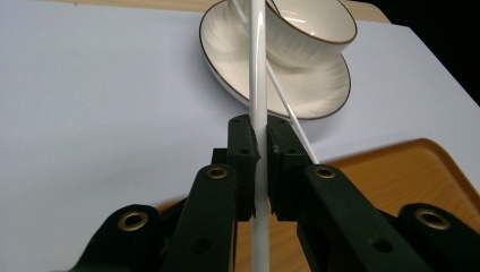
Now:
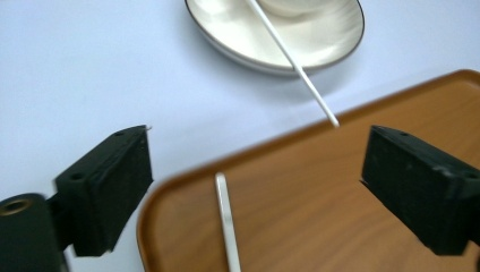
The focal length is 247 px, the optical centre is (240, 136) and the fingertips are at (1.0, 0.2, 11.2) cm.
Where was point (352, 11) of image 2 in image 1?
[341, 73]
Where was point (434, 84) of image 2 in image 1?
[401, 148]
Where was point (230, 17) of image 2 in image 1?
[235, 58]
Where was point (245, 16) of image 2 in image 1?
[248, 59]
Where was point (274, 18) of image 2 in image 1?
[274, 65]
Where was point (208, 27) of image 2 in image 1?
[214, 62]
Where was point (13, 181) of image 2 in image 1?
out of view
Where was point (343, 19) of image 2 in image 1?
[333, 78]
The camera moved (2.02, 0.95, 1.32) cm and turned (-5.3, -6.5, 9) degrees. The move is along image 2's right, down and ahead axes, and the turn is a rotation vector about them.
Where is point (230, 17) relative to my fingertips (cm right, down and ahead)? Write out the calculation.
In image 1: (235, 58)
Lens distortion: small
With the camera's turn undone = (235, 58) rotated by (5.3, 6.5, -9) degrees = (249, 32)
Parallax in x = 249 - 230 = 19 px
Pixels from centre = 249 - 240 = 9 px
Depth = (focal length * move right - pixels from centre * move ahead) / parallax = (247 * 2.02 - 9 * 1.32) / 19 = (498.94 - 11.88) / 19 = 487.06 / 19 = 25.6 cm
Right of the camera = (x - centre x) * depth / focal length = (230 - 240) * 25.6 / 247 = -1.0 cm
Down from the camera = (y - centre y) * depth / focal length = (17 - 136) * 25.6 / 247 = -12.3 cm
Offset = (right, down, depth) - fingertips = (-1.0, -12.3, 25.6) - (1.0, 0.2, 11.2) = (-2.0, -12.5, 14.4) cm
Between the fingers? no
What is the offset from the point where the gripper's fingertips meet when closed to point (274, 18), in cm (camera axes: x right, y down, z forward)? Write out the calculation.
In image 1: (274, 65)
Lens distortion: small
With the camera's turn undone = (274, 65) rotated by (5.3, 6.5, -9) degrees = (291, 31)
Parallax in x = 291 - 274 = 17 px
Pixels from centre = 291 - 240 = 51 px
Depth = (focal length * move right - pixels from centre * move ahead) / parallax = (247 * 2.02 - 51 * 1.32) / 17 = (498.94 - 67.32) / 17 = 431.62 / 17 = 25.4 cm
Right of the camera = (x - centre x) * depth / focal length = (274 - 240) * 25.4 / 247 = 3.5 cm
Down from the camera = (y - centre y) * depth / focal length = (18 - 136) * 25.4 / 247 = -12.1 cm
Offset = (right, down, depth) - fingertips = (3.5, -12.1, 25.4) - (1.0, 0.2, 11.2) = (2.5, -12.3, 14.2) cm
Between the fingers? no
